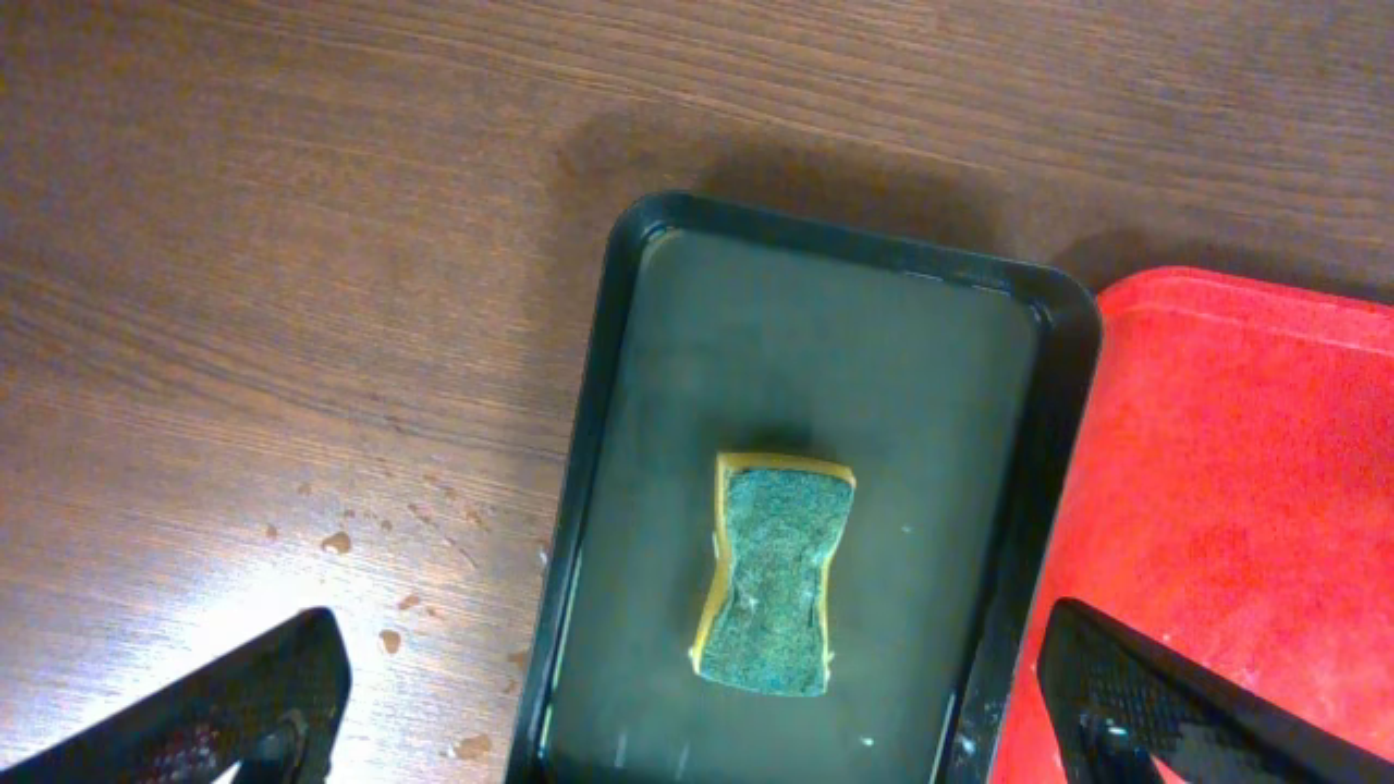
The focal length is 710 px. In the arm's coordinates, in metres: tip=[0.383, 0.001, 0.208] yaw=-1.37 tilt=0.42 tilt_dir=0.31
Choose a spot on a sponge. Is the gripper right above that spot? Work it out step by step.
Sponge: pixel (756, 652)
Where the gripper would land: (721, 458)
Gap right in the image ~ 0.016 m
Gap up in the image ~ -0.079 m
Image right, in the arm's axes = (cos(yaw), sin(yaw)) = (cos(-1.37), sin(-1.37)) = (0.199, -0.980)
Image up, in the arm's axes = (-sin(yaw), cos(yaw)) = (0.980, 0.199)
Move = gap right * image right + gap up * image up = 0.016 * (0.199, -0.980) + (-0.079) * (0.980, 0.199) = (-0.074, -0.031) m
New position = tip + move = (0.383, 0.001) + (-0.074, -0.031) = (0.309, -0.030) m
Distance to move = sqrt((-0.074)**2 + (-0.031)**2) = 0.080 m
Lined up (within 0.02 m)? 0.080 >= 0.02, so no
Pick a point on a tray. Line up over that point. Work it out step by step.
Tray: pixel (883, 356)
Where the gripper would land: (721, 458)
Gap right in the image ~ 0.069 m
Gap up in the image ~ 0.043 m
Image right, in the arm's axes = (cos(yaw), sin(yaw)) = (cos(-1.37), sin(-1.37)) = (0.199, -0.980)
Image up, in the arm's axes = (-sin(yaw), cos(yaw)) = (0.980, 0.199)
Move = gap right * image right + gap up * image up = 0.069 * (0.199, -0.980) + 0.043 * (0.980, 0.199) = (0.056, -0.059) m
New position = tip + move = (0.383, 0.001) + (0.056, -0.059) = (0.439, -0.058) m
Distance to move = sqrt(0.056**2 + (-0.059)**2) = 0.081 m
Lined up before the move (within 0.02 m)? 0.081 >= 0.02, so no
